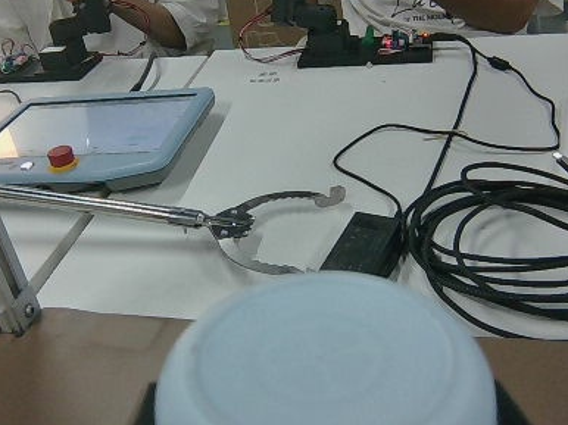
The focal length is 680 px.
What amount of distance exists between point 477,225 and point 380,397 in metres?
0.561

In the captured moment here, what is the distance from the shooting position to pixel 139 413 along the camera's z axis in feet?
0.461

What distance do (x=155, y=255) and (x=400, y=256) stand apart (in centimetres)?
24.3

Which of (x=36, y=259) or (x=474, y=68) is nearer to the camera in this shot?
(x=36, y=259)

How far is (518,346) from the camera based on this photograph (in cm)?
43.5

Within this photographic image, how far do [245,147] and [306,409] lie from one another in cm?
73.9

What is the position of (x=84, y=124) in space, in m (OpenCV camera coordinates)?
(-0.261, -0.116, 0.887)

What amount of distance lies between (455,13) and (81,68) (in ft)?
2.211

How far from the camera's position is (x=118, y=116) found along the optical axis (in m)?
0.889

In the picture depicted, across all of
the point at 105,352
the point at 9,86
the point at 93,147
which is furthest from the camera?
the point at 9,86

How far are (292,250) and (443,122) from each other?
28.9cm

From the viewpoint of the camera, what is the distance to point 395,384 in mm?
117

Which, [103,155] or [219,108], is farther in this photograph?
[219,108]

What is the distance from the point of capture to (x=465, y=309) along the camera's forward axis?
568 mm

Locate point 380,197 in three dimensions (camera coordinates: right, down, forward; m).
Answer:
(0.101, -0.016, 0.719)

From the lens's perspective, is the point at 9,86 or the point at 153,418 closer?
the point at 153,418

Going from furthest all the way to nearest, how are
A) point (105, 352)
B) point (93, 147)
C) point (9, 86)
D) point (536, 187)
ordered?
point (9, 86)
point (93, 147)
point (536, 187)
point (105, 352)

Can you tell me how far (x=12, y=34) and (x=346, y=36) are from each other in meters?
0.822

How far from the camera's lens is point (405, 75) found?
95.1 centimetres

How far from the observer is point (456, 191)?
690 mm

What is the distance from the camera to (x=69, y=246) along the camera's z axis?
2.362 ft

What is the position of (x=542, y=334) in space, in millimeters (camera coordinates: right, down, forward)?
(199, 94, 539)

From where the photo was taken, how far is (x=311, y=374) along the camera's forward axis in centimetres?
12.0
